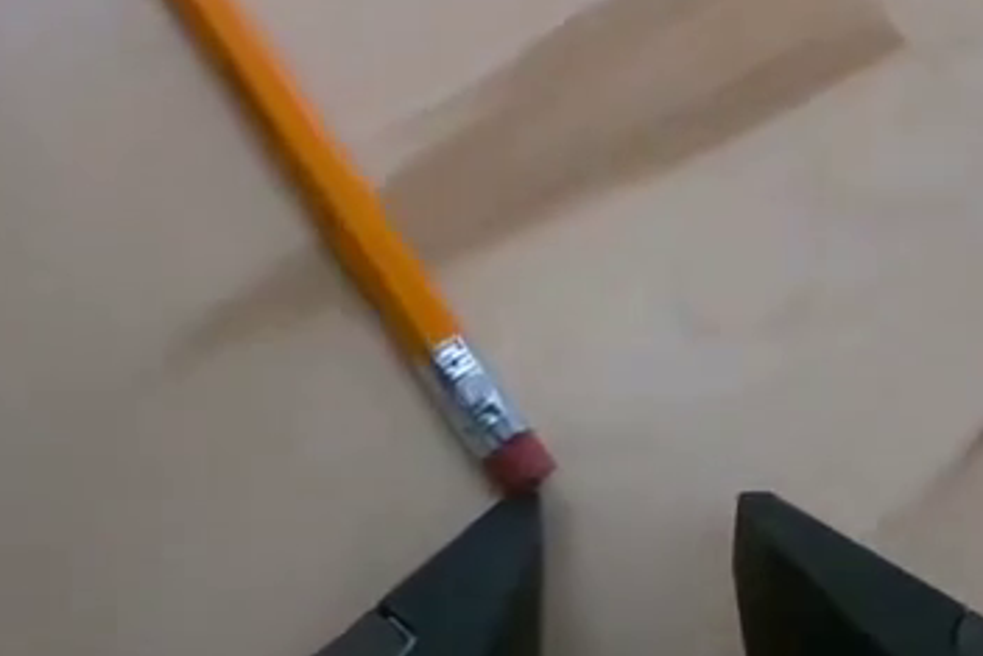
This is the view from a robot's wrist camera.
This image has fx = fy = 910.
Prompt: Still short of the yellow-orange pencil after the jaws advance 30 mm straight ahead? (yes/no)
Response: No.

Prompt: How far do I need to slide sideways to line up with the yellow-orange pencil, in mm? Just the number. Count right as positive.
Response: -35

